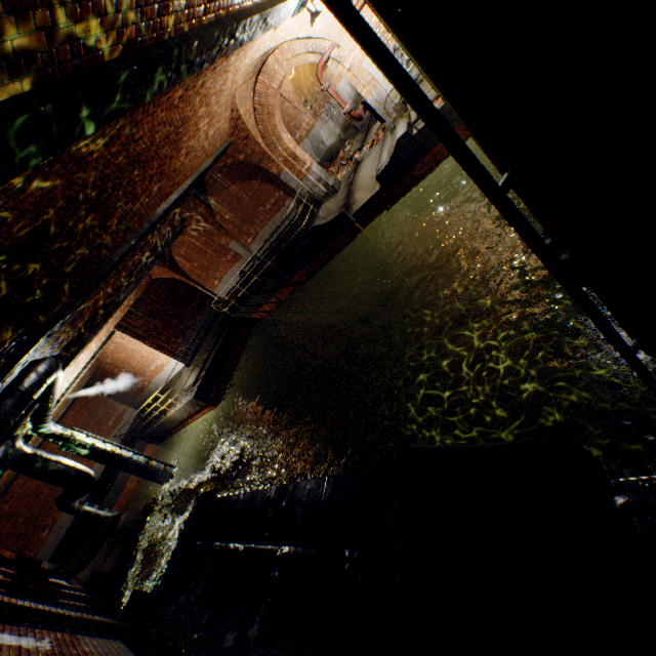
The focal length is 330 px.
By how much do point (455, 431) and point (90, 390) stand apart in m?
24.2

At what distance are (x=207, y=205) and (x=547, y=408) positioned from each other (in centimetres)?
1556

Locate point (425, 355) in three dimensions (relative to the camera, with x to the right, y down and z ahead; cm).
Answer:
(366, 102, 1227)

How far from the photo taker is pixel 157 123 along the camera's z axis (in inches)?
236

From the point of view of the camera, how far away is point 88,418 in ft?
72.4

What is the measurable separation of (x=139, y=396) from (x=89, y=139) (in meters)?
21.6

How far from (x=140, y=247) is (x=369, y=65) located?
9.73 metres

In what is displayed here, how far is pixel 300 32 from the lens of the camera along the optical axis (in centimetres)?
957

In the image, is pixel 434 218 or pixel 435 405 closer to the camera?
pixel 435 405

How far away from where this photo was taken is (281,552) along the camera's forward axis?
4.16 meters

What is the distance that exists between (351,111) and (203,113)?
5.48 metres

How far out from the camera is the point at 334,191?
13883 millimetres

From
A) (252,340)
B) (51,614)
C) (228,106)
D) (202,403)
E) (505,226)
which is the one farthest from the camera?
(252,340)

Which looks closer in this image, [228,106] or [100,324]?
[228,106]

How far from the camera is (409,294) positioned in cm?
1395

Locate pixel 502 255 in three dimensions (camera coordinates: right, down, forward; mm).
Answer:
(5923, -2449, 11117)

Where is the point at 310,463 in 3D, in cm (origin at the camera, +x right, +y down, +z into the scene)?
(-77, 584, 1411)

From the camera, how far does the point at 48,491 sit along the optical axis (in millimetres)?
19422

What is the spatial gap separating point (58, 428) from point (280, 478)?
9.28m

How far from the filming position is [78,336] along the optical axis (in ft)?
33.7

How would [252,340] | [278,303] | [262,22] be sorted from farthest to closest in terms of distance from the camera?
[252,340] → [278,303] → [262,22]

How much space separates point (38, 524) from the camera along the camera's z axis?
61.1ft

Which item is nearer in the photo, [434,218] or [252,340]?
[434,218]
